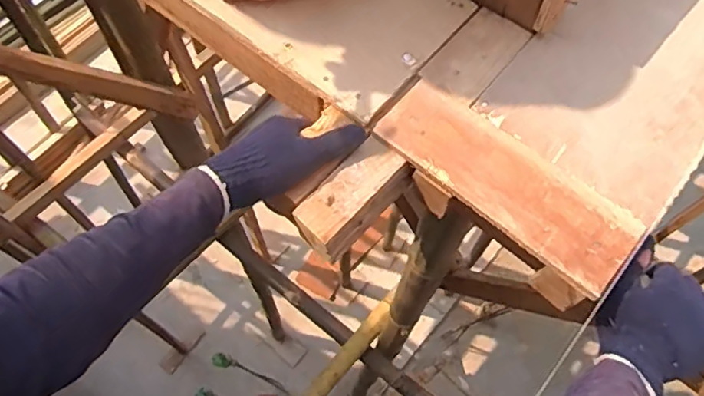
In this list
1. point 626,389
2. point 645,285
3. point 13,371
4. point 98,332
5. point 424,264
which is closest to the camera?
point 13,371

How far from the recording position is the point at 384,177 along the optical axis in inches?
21.85

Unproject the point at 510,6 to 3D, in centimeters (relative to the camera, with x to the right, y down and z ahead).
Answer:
(16.8, -20.3, 60.4)

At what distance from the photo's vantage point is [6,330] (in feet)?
1.26

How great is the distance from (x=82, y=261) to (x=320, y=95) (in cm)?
27.7

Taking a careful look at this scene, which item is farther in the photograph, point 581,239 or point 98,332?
point 581,239

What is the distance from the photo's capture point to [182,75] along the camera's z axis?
2125 millimetres

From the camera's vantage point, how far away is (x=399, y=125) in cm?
56.5

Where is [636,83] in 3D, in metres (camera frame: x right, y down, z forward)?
(0.295, -0.119, 0.590)

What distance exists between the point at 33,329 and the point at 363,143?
0.33 metres

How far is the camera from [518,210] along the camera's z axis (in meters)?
0.53

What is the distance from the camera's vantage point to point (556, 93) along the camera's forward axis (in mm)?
587

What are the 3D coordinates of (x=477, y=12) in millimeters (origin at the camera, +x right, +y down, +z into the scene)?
(139, -205, 631)

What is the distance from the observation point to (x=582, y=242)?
51.6 centimetres

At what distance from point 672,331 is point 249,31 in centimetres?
51.8

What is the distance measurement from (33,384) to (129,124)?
187.6cm

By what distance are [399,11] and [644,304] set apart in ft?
1.29

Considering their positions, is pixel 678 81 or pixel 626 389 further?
pixel 678 81

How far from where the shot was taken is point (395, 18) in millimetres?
629

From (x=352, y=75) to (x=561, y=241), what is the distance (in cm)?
26.7

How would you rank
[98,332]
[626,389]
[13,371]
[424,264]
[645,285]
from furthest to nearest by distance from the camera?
[424,264], [645,285], [626,389], [98,332], [13,371]

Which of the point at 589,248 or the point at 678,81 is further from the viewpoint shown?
the point at 678,81

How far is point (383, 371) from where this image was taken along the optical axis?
175.3cm
